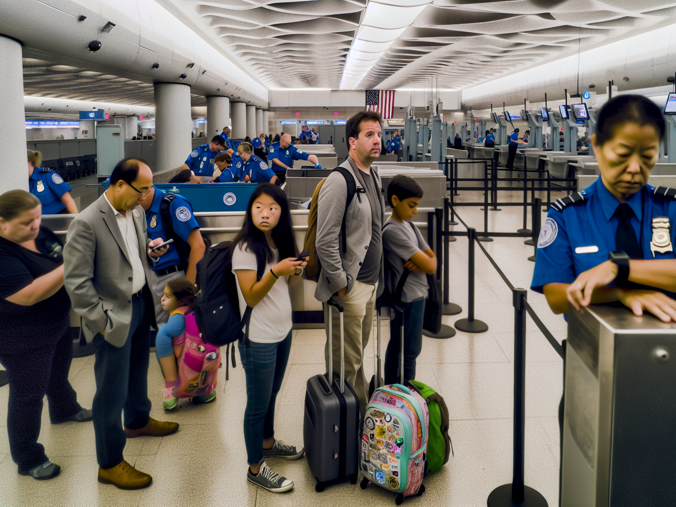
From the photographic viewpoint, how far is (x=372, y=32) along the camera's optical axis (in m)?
18.6

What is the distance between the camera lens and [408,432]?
276 centimetres

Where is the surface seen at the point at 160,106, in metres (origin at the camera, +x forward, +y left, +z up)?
(15.50, 4.71, 3.92)

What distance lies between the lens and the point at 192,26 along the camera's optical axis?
58.2 feet

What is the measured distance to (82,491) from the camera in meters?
3.14

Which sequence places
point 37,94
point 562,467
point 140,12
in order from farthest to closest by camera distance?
point 37,94, point 140,12, point 562,467

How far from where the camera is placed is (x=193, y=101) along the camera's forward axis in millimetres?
39020

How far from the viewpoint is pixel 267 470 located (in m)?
3.07

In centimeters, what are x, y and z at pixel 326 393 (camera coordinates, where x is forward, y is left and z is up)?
(295, 6, -72)

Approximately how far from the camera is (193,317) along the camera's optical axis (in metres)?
3.99

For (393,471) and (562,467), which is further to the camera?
(393,471)

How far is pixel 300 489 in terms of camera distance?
3046 mm

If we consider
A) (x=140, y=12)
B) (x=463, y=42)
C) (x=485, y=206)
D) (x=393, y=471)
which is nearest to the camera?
(x=393, y=471)

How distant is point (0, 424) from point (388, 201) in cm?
301

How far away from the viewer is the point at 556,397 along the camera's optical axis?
400 cm

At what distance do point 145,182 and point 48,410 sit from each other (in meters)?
1.96

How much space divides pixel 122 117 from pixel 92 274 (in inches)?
1977

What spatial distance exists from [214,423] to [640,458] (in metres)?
3.11

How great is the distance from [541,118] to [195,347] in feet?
83.2

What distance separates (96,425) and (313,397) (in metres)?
1.14

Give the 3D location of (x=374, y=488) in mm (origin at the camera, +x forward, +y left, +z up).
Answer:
(3023, -194, -1254)

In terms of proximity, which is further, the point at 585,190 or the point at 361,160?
the point at 361,160
